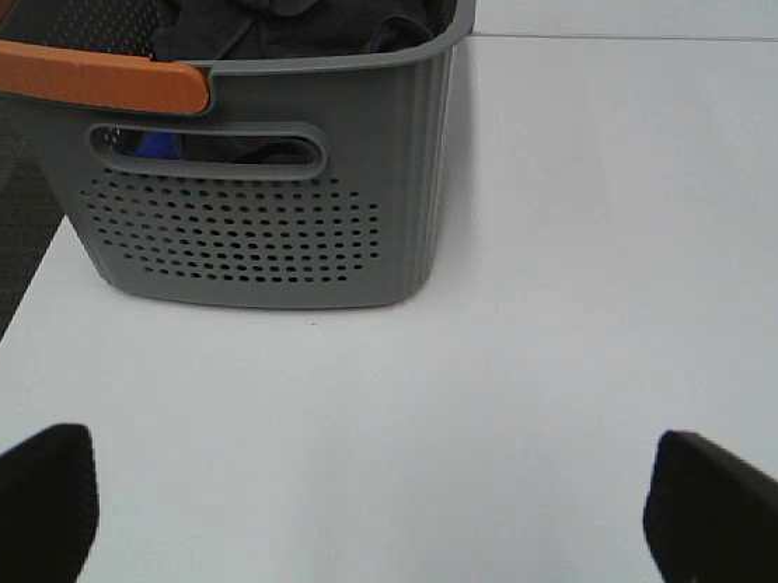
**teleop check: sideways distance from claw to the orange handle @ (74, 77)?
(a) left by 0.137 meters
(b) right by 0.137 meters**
(a) left by 0.137 meters

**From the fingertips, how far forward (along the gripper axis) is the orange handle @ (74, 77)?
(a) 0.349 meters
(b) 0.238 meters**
(b) 0.238 meters

